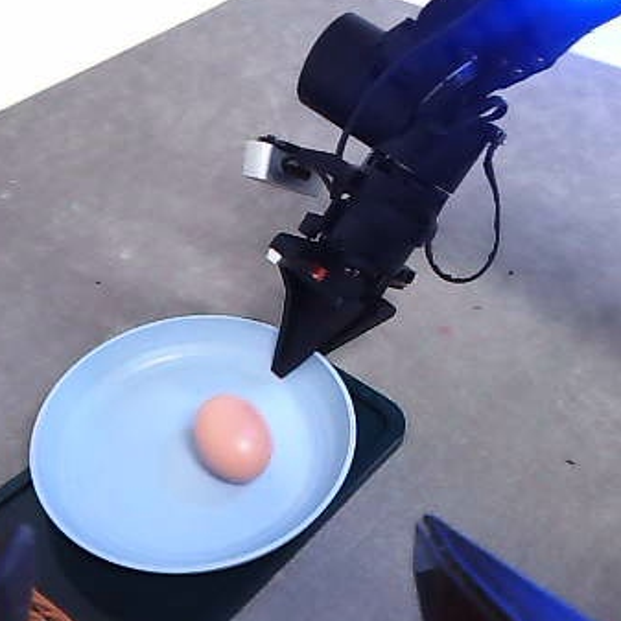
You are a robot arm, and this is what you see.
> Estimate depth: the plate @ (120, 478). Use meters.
Around 0.54 meters
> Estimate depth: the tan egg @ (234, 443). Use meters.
Around 0.53 meters
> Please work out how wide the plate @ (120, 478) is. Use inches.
Around 8 inches
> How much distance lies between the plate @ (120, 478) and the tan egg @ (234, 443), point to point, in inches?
Around 3 inches
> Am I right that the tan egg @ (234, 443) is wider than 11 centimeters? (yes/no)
No
